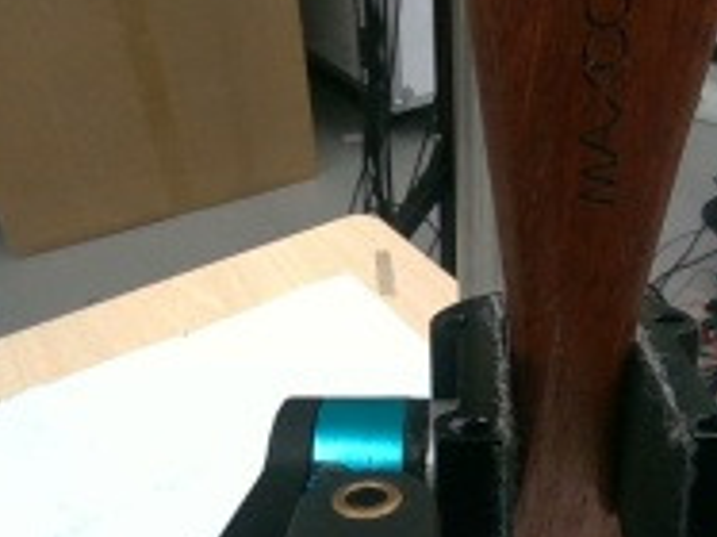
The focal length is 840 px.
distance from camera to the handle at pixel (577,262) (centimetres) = 8
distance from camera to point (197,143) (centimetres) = 199
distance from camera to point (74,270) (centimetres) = 189
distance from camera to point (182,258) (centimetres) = 190
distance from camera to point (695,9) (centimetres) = 6
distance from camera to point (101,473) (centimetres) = 51
